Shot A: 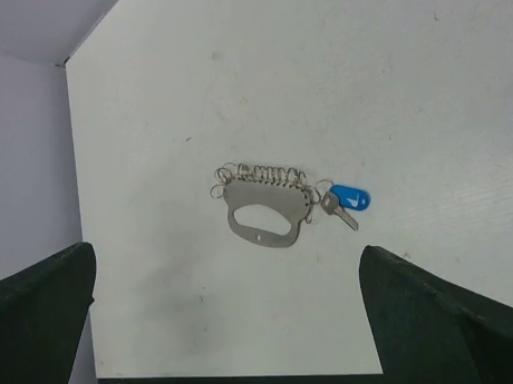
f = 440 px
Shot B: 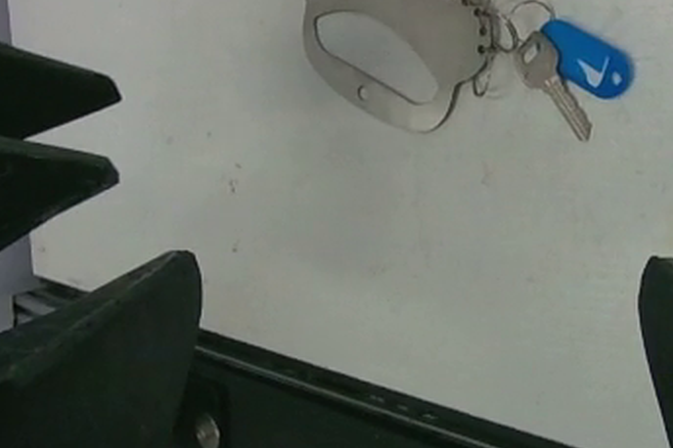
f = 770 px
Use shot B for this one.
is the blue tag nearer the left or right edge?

right

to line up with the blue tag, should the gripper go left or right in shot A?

right

